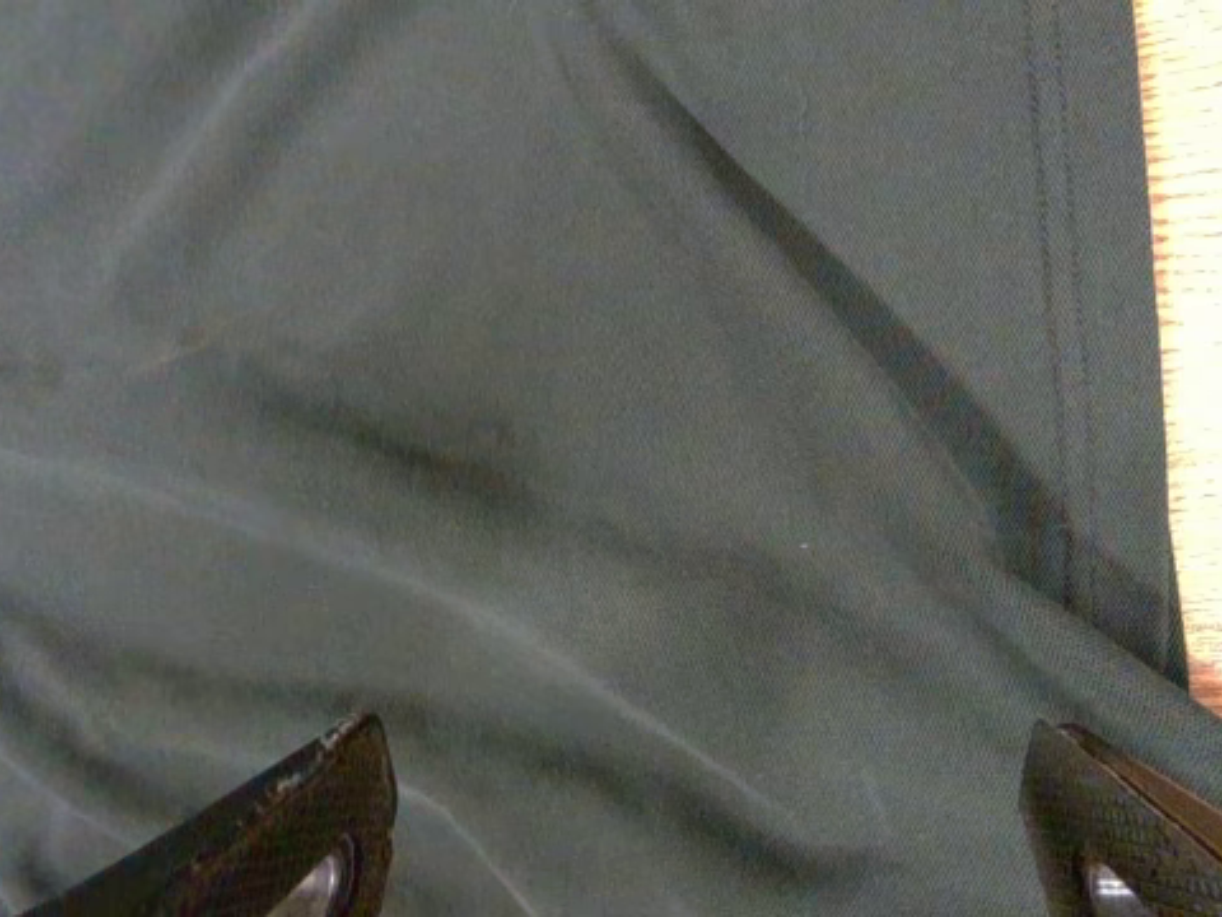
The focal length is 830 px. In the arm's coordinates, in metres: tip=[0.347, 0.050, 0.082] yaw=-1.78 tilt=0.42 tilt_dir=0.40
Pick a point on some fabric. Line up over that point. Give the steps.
Fabric: pixel (540, 352)
Spot straight below the gripper: (833, 578)
Offset right in the picture ≈ -0.071 m
Offset up in the picture ≈ 0.050 m
Picture right, in the arm's axes = (cos(yaw), sin(yaw)) = (cos(-1.78), sin(-1.78)) = (-0.208, -0.978)
Picture up, in the arm's axes = (-sin(yaw), cos(yaw)) = (0.978, -0.208)
Move = offset right × picture right + offset up × picture up = -0.071 × (-0.208, -0.978) + 0.050 × (0.978, -0.208) = (0.064, 0.059) m
Goal = tip + move = (0.347, 0.050) + (0.064, 0.059) = (0.411, 0.109) m
Length of the move = √(0.064² + 0.059²) = 0.087 m
Lined up before the move (within 0.02 m)? 0.087 ≥ 0.02, so no
